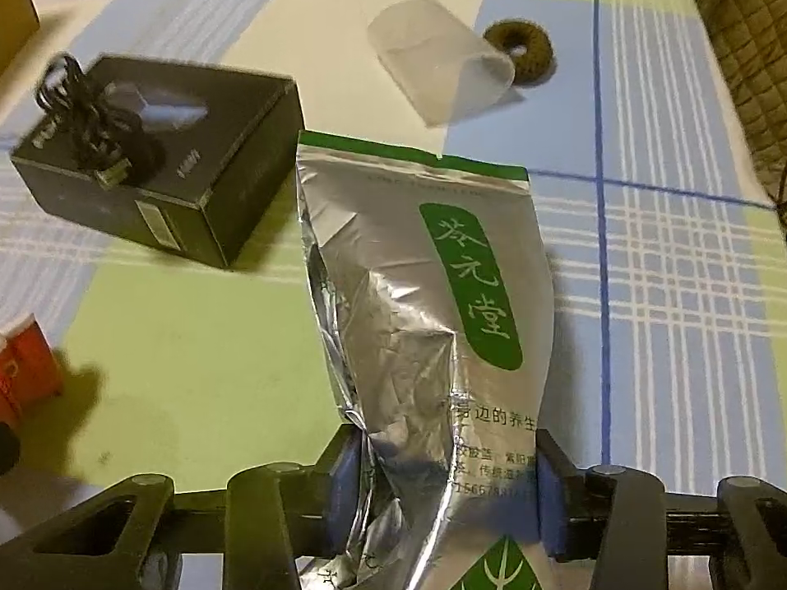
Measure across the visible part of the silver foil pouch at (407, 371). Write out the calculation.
True size ≈ 4.9 cm
Edge pixels: (332, 379), (548, 359)
Size in the image = √((548 - 332)² + (379 - 359)²) = 217 px
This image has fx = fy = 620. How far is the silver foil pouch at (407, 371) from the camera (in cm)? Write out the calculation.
Distance = focal length · true size / size in the image = 620 · 4.9 / 217 = 14.0 cm
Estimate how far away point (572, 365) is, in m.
0.23
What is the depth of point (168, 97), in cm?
25.0
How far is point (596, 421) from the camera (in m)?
0.22
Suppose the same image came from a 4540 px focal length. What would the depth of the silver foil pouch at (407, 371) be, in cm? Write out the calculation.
Distance = focal length · true size / size in the image = 4540 · 4.9 / 217 = 102.5 cm
